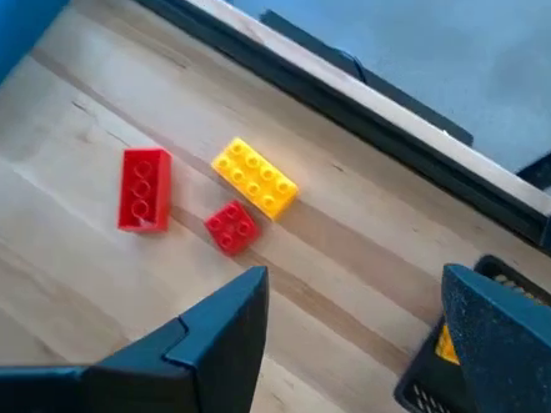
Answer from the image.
### What's the distance from my viewpoint to the spot at (268,250), in inches? Number only.
12.7

### Which one is more distant from the lens: the spot at (429,94) or the spot at (529,290)?
spot at (429,94)

### How long would a straight line from the spot at (224,29) to the spot at (429,94) be, in inches? Number only.
40.4

